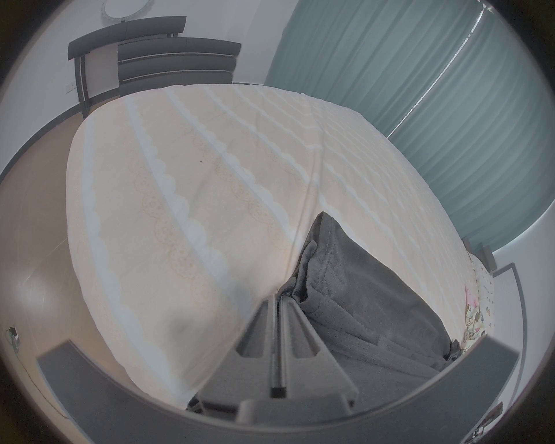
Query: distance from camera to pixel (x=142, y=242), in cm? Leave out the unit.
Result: 9
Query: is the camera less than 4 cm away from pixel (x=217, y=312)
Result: No
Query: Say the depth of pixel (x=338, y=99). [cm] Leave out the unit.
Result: 122
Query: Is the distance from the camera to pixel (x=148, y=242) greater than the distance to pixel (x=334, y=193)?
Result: No
